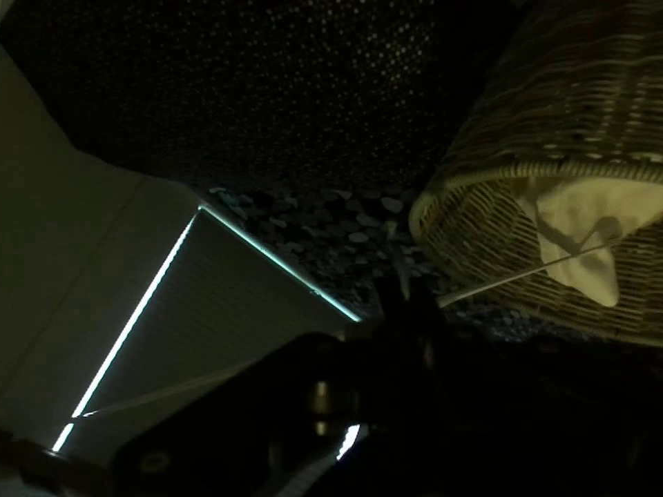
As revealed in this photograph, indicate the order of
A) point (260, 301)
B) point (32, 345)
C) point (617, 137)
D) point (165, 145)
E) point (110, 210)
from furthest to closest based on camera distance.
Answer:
point (260, 301) → point (110, 210) → point (32, 345) → point (165, 145) → point (617, 137)

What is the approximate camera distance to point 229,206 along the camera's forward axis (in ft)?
3.891

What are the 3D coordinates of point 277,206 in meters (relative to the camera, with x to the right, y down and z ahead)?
(-0.114, -0.088, 1.065)

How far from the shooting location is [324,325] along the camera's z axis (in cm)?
145.6

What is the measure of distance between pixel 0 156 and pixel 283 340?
2.597 ft

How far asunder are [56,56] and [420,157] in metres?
0.465

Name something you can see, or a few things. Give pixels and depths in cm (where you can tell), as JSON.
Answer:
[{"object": "basket", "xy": [604, 117], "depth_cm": 27.4}, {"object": "hanger", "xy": [507, 279]}]

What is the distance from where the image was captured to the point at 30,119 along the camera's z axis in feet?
3.234

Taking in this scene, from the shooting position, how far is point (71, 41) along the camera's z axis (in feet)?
1.888

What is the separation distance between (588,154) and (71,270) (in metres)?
1.054

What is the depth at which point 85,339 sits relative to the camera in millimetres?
1084

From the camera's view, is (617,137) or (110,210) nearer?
(617,137)

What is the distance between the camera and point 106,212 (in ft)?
3.599

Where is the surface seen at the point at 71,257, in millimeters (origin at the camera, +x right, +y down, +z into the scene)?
(-557, 19, 1056)

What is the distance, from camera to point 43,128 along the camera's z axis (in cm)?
100.3

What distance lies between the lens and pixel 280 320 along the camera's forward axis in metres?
1.373

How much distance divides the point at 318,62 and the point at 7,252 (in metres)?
0.834

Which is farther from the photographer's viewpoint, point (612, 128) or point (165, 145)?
point (165, 145)
